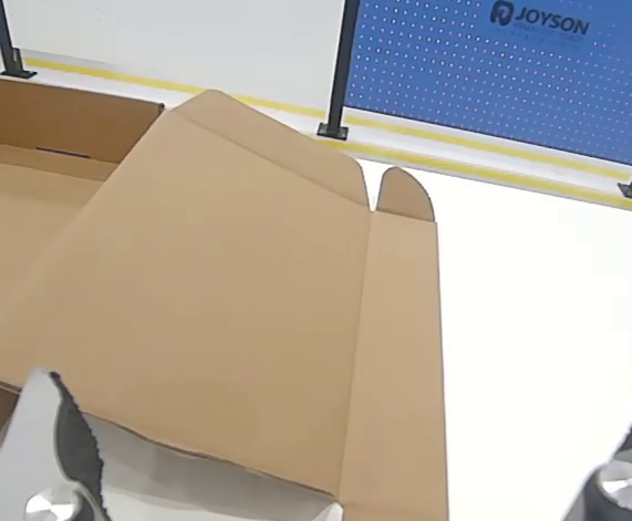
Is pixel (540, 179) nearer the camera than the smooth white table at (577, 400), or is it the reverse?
the smooth white table at (577, 400)

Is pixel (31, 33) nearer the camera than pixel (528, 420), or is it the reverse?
pixel (528, 420)

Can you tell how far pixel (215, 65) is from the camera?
2.54 metres

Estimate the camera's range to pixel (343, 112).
2.56 metres

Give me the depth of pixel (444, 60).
2.35 metres

